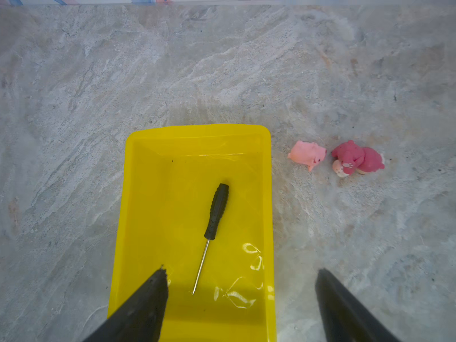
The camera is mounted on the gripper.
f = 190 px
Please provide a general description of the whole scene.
A yellow tray containing a screwdriver with a black handle rests on a mottled grey surface. To the right of the tray are small pink figurines. Two dark gripper fingers are visible at the bottom edge of the view.
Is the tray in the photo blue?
No, it is yellow.
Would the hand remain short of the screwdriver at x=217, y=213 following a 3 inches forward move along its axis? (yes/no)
yes
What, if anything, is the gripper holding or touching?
The gripper does not appear to be holding or touching anything.
